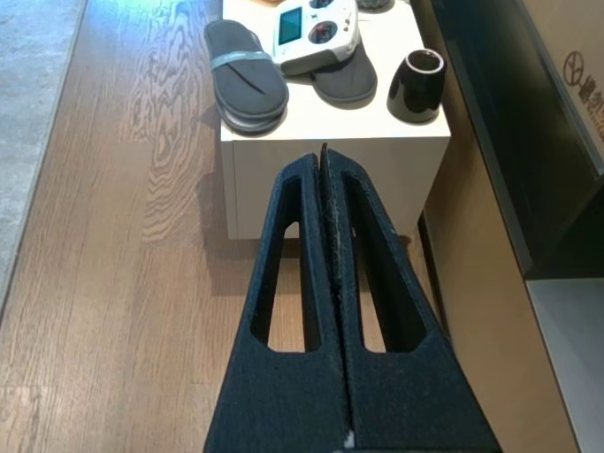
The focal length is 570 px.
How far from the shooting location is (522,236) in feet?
2.810

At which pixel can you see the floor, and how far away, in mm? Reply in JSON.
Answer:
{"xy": [113, 246], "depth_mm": 1250}

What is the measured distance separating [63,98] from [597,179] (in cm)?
132.3

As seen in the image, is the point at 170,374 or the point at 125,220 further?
the point at 125,220

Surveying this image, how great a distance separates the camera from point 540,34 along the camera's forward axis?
30.72 inches

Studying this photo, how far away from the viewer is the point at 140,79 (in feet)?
5.103

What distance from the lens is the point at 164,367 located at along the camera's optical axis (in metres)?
1.107

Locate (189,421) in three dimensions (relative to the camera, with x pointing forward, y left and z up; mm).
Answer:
(1053, 209, -356)

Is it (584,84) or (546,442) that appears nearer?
(584,84)

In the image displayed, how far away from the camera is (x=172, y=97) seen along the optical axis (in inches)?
59.93

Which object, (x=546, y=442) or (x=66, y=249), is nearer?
(x=546, y=442)

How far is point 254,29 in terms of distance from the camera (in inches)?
41.82

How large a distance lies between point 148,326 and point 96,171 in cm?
44.3

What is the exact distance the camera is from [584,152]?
0.696 meters

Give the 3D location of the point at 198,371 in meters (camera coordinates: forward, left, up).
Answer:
(1.106, 0.203, -0.277)

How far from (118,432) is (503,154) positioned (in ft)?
2.709

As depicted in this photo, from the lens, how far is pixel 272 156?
954 millimetres

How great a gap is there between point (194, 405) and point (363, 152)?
1.835 feet
